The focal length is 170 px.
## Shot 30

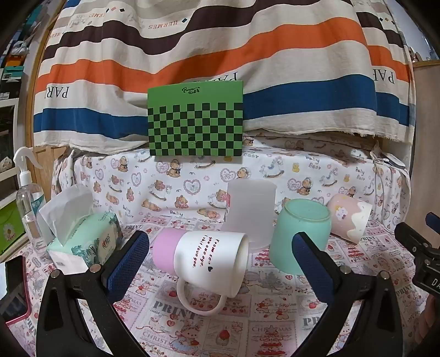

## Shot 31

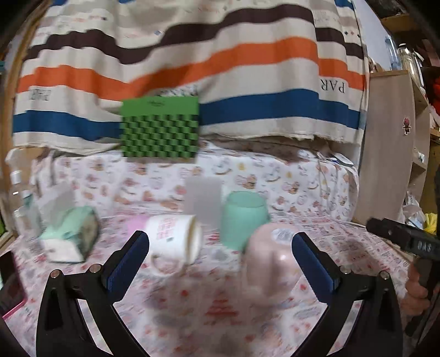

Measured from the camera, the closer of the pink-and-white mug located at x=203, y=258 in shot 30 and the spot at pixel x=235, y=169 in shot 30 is the pink-and-white mug located at x=203, y=258 in shot 30.
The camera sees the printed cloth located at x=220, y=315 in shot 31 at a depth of 16.1 centimetres.
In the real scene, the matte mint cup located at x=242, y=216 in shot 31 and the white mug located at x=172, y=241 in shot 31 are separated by 12.1 centimetres, point to point.
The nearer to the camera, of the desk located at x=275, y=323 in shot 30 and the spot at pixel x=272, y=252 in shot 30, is the desk located at x=275, y=323 in shot 30.
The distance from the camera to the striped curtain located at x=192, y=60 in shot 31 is 36.9 centimetres.
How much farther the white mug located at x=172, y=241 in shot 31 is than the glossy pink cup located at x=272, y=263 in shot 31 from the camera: 6.1 centimetres.
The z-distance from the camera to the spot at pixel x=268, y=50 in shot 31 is 30.3 centimetres.
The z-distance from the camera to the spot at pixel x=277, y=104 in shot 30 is 30.7 centimetres.
